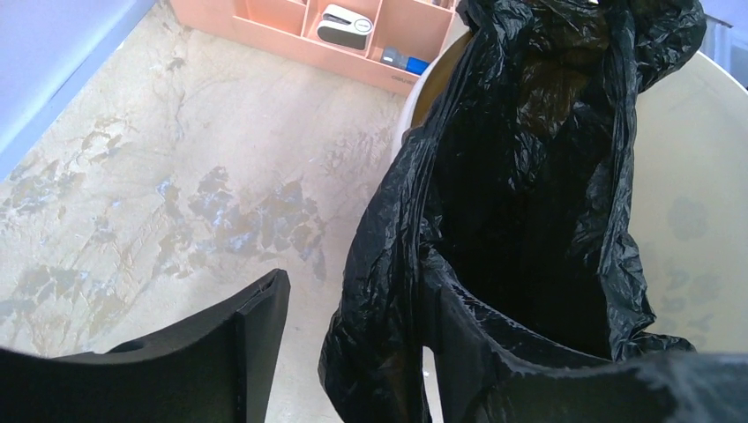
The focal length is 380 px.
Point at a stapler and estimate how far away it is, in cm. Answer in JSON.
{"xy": [344, 28], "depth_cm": 44.1}
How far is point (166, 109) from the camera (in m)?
0.43
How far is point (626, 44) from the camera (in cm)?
16.9
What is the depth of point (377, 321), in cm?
13.3
